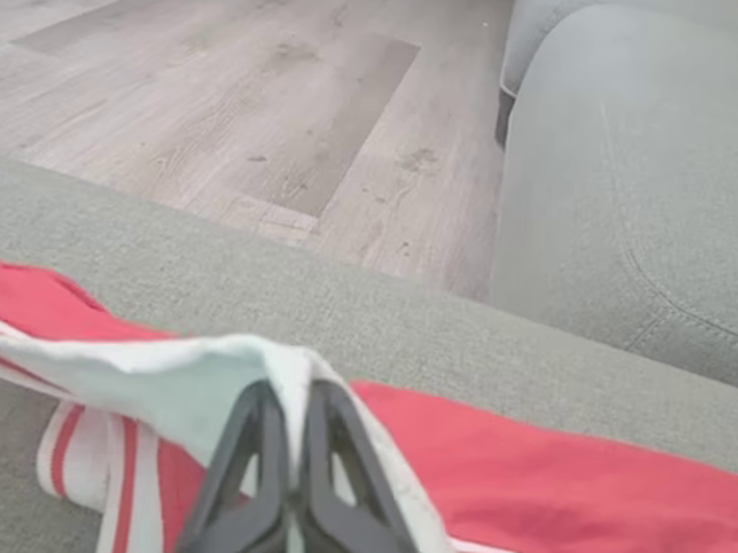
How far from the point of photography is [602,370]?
0.355 m

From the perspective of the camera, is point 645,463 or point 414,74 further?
point 414,74

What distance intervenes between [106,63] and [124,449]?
59.72 inches

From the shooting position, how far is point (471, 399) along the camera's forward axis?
295 millimetres

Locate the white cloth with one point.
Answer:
(229,381)

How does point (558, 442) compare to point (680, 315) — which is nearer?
point (558, 442)

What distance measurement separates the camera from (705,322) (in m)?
0.522

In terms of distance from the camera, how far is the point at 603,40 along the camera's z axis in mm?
1190

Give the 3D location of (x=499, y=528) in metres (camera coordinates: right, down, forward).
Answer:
(0.034, 0.066, 0.206)

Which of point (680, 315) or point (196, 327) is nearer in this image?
point (196, 327)

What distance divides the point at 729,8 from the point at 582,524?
172.2 centimetres

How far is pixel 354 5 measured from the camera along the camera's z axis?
2502 millimetres

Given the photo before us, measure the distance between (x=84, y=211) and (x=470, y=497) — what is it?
0.237 m

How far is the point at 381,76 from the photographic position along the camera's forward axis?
1.959 meters

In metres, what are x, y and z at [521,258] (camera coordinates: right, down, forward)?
(0.145, -0.017, 0.776)

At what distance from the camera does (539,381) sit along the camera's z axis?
324 millimetres

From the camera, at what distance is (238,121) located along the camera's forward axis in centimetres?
147.6

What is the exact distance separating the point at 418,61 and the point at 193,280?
1916 mm
